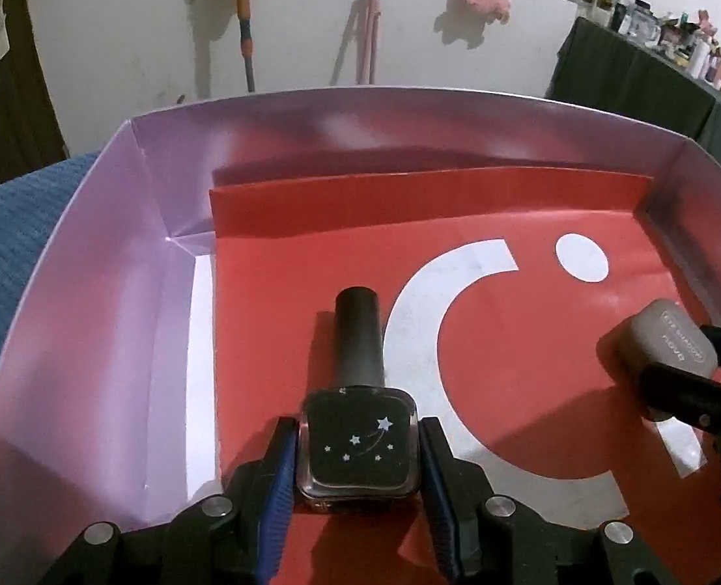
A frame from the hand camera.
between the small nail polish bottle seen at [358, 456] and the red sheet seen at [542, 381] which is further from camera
That's the red sheet.

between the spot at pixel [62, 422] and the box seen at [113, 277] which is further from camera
That's the box seen at [113, 277].

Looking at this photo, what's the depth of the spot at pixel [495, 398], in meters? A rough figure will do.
The spot at pixel [495, 398] sits about 0.14 meters away.

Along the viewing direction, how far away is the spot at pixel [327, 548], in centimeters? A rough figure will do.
10 centimeters or so.

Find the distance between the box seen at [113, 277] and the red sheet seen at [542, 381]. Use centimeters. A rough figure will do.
They're about 17 centimeters apart.

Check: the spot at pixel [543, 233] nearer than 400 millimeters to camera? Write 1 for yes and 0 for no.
1

